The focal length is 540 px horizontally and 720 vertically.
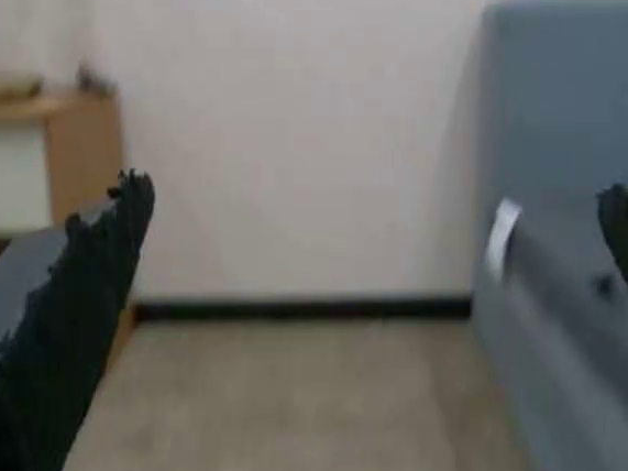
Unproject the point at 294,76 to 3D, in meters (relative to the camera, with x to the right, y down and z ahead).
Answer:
(-0.045, -0.278, 1.232)

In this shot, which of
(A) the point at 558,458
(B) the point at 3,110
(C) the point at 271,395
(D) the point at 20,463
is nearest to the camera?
(D) the point at 20,463

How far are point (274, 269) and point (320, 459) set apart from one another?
456 mm

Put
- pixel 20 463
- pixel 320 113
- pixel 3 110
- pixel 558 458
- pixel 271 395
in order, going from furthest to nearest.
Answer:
pixel 320 113
pixel 271 395
pixel 3 110
pixel 558 458
pixel 20 463

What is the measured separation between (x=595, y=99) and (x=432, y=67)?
349 mm

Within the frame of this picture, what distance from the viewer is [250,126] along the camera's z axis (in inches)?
49.37

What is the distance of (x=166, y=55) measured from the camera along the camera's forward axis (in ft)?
4.031

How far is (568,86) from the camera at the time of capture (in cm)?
105.5

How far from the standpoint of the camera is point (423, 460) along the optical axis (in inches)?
36.17

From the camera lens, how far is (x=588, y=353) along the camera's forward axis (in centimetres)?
63.4

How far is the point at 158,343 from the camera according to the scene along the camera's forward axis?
1.265 m

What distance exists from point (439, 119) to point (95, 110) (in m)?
0.758

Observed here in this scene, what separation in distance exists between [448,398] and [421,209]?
1.192ft

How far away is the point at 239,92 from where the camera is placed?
1241mm

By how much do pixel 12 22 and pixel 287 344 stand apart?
2.750ft

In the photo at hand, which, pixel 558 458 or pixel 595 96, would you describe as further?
pixel 595 96

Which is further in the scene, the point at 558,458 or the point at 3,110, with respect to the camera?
the point at 3,110

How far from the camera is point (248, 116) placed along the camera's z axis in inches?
49.21

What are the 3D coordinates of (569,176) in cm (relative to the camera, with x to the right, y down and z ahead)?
(51.9, -9.0, 106.7)

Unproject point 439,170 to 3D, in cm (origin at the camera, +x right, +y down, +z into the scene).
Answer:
(29.9, -11.8, 126.5)

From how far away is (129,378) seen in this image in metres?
1.147

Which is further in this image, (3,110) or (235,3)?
(235,3)

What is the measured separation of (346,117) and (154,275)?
54.7cm
